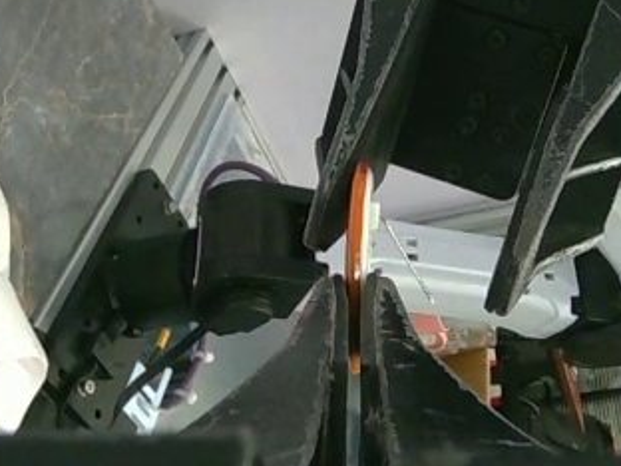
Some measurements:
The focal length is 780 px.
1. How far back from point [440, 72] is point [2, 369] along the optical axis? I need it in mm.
209
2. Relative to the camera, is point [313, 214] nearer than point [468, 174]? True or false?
True.
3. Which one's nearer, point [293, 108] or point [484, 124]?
point [484, 124]
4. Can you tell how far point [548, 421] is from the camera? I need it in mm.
3455
